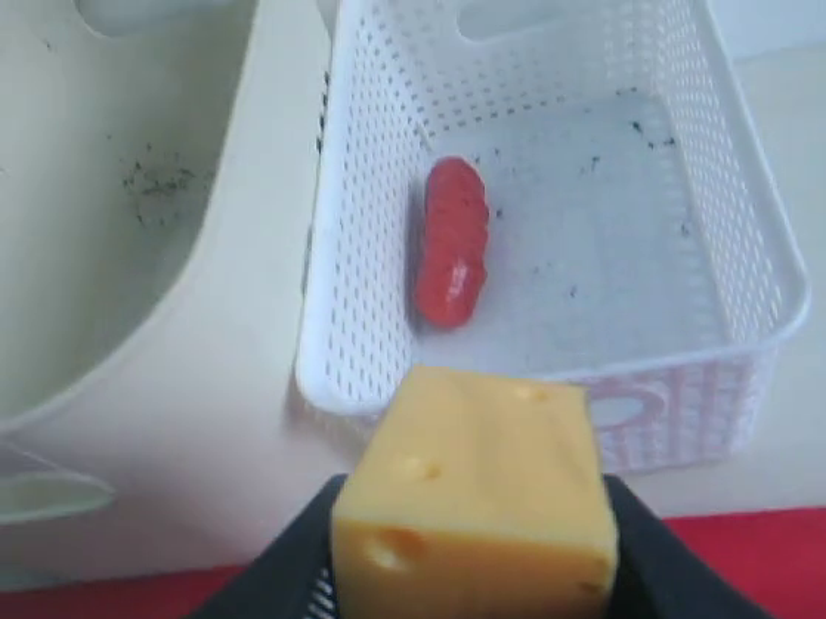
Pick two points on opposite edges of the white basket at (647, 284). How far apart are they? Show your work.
Actual size: about 15.6 cm
Edge pixels: (318, 197), (797, 252)
Size in the image = sqrt((797 - 318)^2 + (252 - 197)^2) = 482 px
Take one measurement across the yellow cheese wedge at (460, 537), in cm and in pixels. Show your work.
Actual size: about 3.3 cm
Edge pixels: (333, 537), (615, 537)
Size in the image = 615 - 333 = 282 px
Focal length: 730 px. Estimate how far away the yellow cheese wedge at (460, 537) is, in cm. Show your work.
Depth = focal length * actual size / size in the image = 730 * 3.3 / 282 = 8.5 cm
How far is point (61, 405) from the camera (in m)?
0.167
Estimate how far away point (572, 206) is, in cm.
33.3
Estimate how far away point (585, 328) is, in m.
0.297
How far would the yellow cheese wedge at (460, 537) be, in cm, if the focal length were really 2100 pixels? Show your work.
Depth = focal length * actual size / size in the image = 2100 * 3.3 / 282 = 24.6 cm
